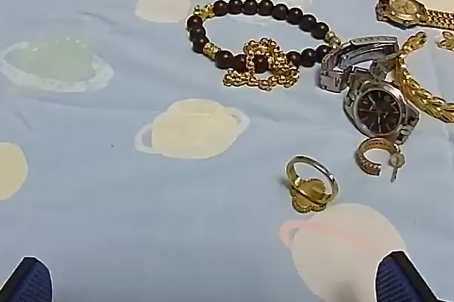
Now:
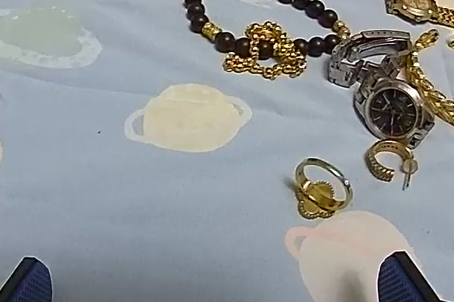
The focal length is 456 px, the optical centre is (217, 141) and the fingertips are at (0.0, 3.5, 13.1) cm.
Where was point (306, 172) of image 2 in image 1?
[296, 169]
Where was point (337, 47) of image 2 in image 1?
[327, 56]
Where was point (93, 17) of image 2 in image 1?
[104, 45]
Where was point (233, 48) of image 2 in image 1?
[231, 64]
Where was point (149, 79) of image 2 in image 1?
[156, 97]
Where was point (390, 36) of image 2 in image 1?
[377, 42]
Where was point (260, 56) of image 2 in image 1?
[256, 70]
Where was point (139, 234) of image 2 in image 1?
[147, 235]
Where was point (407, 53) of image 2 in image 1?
[394, 56]
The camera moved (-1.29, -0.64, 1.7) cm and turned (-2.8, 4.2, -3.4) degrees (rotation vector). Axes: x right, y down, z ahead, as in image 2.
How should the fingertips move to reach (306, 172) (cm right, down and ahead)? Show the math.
In image 1: (296, 169)
Lens distortion: small
Without the rotation = (296, 169) rotated by (2.8, -4.2, 3.4) degrees = (261, 150)
Shift in x = 261 - 306 = -45 px
Pixels from centre = 261 - 217 = 44 px
Depth = (focal length × move right - pixels from centre × move ahead) / shift = (456 × (-1.29) - 44 × 1.7) / (-45) = (-588.24 - 74.8) / (-45) = -663.04 / (-45) = 14.7 cm
Right of the camera = (x - centre x) × depth / focal length = (306 - 217) × 14.7 / 456 = 2.9 cm
Down from the camera = (y - centre y) × depth / focal length = (172 - 141) × 14.7 / 456 = 1.0 cm
From the fingertips = (right, down, depth) - fingertips = (2.9, 1.0, 14.7) - (0.0, 3.5, 13.1) = (2.9, -2.5, 1.6) cm
Between the fingers? no
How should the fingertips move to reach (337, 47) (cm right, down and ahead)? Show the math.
In image 1: (327, 56)
Lens distortion: small
Without the rotation = (327, 56) rotated by (2.8, -4.2, 3.4) degrees = (299, 40)
Shift in x = 299 - 337 = -38 px
Pixels from centre = 299 - 217 = 82 px
Depth = (focal length × move right - pixels from centre × move ahead) / shift = (456 × (-1.29) - 82 × 1.7) / (-38) = (-588.24 - 139.4) / (-38) = -727.64 / (-38) = 19.1 cm
Right of the camera ≈ 5.3 cm
Down from the camera ≈ -4.1 cm
From the fingertips = (right, down, depth) - fingertips = (5.3, -4.1, 19.1) - (0.0, 3.5, 13.1) = (5.3, -7.6, 6.0) cm
Between the fingers? no
